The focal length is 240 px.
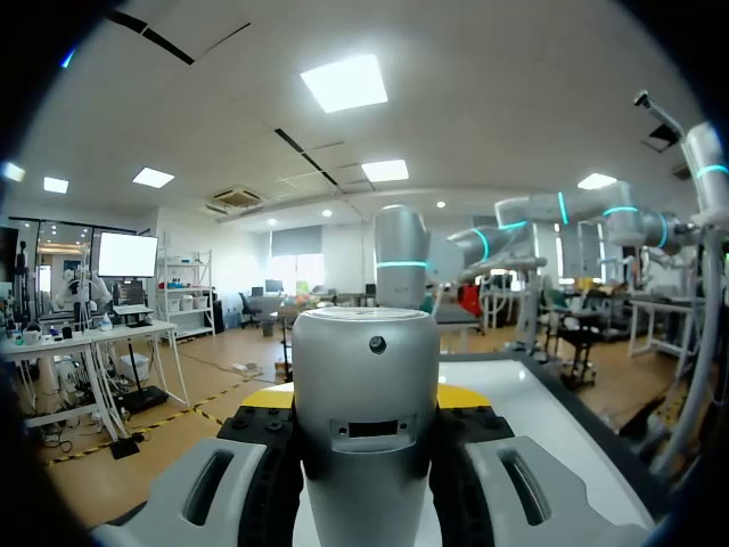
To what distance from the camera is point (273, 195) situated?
3.918 m

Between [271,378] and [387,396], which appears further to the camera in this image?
[271,378]

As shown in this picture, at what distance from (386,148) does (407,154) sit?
0.297 metres

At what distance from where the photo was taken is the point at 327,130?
2.194m

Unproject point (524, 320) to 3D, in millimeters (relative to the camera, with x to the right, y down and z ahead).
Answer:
(1501, 384, 1981)

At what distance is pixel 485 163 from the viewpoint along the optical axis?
2813 mm

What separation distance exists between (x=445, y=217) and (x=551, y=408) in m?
4.902

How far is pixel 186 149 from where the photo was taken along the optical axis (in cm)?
190.7

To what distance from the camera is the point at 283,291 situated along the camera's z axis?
5.267 meters

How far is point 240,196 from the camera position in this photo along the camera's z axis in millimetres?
3678

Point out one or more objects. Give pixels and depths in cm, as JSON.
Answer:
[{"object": "inspection probe", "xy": [367, 456], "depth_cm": 6.3}]

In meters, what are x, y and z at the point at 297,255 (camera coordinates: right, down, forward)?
(-1.621, -0.572, 5.252)

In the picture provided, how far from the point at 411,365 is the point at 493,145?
10.469 feet

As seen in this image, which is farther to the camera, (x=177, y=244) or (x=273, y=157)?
(x=177, y=244)

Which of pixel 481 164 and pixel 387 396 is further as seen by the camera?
pixel 481 164

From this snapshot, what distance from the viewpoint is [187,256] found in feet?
12.613

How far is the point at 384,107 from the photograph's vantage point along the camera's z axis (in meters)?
1.845

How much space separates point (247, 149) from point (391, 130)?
5.530ft
